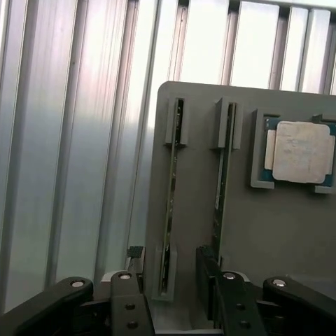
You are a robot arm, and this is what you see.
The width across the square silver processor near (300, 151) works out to 1.7 in.
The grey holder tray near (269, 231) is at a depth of 8.3 in.
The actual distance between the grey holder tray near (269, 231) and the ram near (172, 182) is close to 3.4 in.
